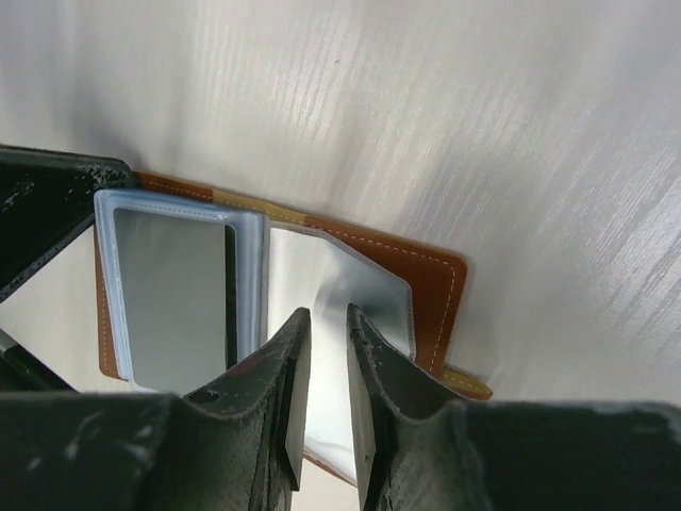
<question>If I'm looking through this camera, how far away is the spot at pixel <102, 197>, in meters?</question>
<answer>It's roughly 0.166 m from the lens.</answer>
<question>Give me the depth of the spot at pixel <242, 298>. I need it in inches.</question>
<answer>Close to 6.3 in.</answer>
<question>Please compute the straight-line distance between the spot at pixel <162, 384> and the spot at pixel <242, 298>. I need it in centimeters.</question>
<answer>Straight line: 6.9 cm.</answer>
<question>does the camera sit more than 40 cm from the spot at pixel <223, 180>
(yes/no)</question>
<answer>no</answer>
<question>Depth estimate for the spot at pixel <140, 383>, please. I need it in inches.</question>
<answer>It's 7.7 in away.</answer>
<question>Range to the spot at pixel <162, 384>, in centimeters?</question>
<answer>Around 19.0 cm.</answer>
